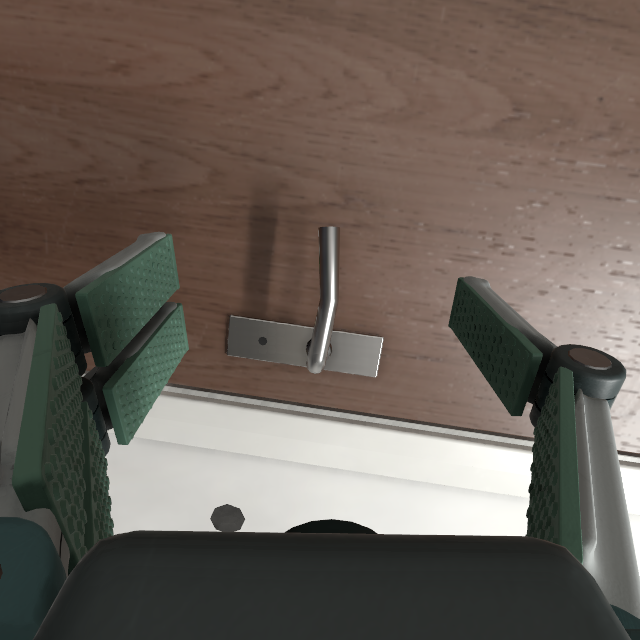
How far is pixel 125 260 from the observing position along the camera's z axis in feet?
0.449

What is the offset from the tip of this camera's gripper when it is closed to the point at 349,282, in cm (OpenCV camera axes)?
(2.9, -3.0, 18.4)

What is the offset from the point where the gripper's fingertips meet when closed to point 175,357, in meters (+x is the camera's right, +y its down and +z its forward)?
(-0.067, 0.023, 0.006)

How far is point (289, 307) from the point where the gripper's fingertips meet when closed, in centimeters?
19.5

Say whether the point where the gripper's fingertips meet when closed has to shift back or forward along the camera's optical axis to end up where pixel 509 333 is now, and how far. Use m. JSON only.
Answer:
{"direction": "back", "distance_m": 0.040}

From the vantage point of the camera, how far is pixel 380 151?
0.331m

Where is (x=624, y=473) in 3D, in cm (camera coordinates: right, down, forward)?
(29.8, 15.0, 37.6)

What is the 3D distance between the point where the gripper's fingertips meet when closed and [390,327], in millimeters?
204

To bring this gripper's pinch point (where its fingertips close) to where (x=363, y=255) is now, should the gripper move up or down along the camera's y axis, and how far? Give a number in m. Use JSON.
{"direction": "up", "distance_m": 0.054}

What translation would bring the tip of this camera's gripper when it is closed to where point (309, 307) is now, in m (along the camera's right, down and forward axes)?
(-0.009, -0.007, 0.192)

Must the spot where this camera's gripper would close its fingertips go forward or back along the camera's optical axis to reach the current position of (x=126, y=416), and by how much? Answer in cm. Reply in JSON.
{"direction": "back", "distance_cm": 4.0}

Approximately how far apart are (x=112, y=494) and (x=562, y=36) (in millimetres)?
612

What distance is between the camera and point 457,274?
0.351 metres

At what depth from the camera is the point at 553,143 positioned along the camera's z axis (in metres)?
0.321

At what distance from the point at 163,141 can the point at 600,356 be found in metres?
0.358

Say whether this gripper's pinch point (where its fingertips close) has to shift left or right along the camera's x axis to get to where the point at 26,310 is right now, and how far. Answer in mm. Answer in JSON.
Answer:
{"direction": "left", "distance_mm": 76}

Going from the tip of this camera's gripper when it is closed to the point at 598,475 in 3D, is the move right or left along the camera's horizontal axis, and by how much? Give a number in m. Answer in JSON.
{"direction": "right", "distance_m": 0.064}

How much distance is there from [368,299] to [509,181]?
0.157 meters

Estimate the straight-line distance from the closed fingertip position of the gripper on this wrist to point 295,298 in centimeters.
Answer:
19.2

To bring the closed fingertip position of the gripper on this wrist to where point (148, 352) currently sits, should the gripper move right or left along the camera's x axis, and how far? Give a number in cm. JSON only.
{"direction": "left", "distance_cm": 6.7}
